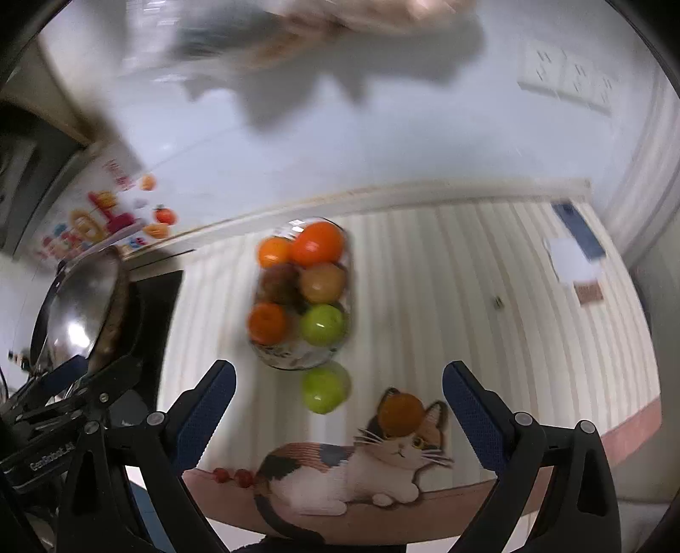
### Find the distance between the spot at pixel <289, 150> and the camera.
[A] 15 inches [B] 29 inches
[A]

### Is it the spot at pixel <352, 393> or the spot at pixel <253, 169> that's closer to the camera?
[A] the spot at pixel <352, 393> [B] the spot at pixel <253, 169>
[A]

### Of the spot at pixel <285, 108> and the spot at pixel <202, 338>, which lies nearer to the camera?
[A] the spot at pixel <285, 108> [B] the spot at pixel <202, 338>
[A]

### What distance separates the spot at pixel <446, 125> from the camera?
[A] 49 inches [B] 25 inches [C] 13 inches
[C]

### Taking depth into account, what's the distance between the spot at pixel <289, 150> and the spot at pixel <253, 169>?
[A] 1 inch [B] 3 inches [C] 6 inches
[B]

